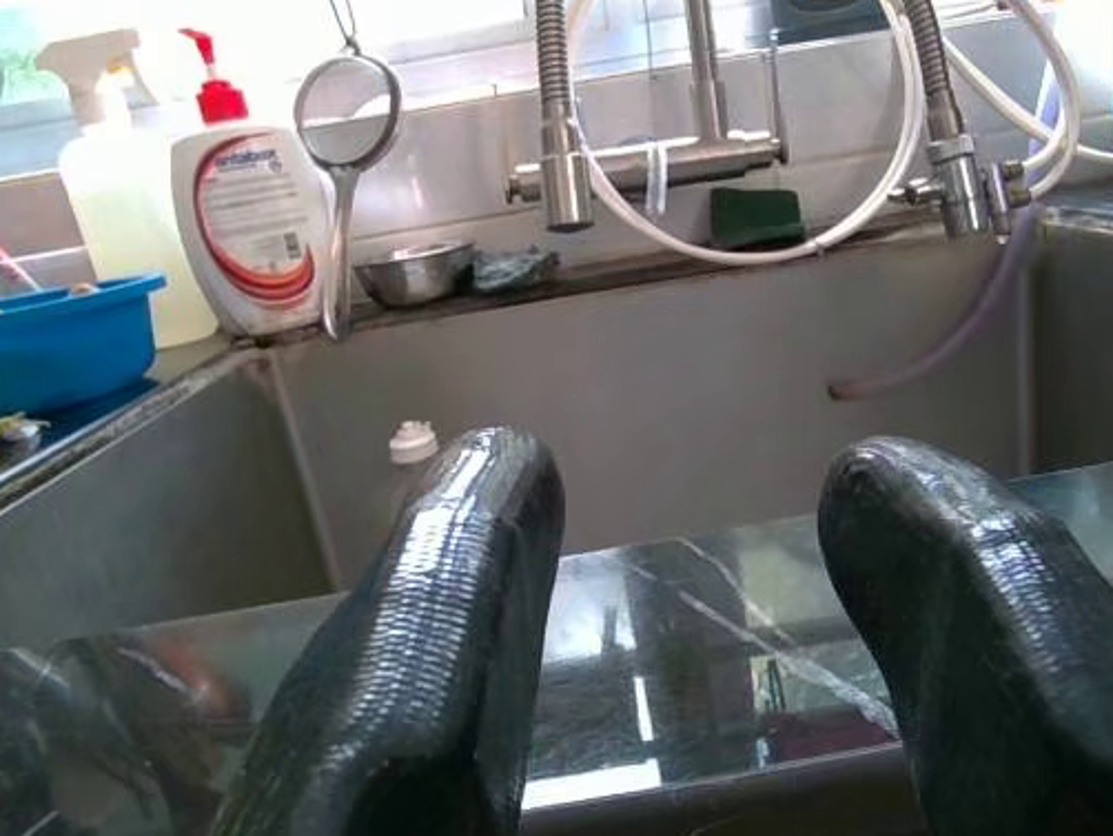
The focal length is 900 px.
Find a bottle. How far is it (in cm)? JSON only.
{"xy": [111, 165], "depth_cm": 56.3}
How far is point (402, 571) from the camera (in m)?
0.07
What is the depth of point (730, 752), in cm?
12.7
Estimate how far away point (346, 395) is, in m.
0.59
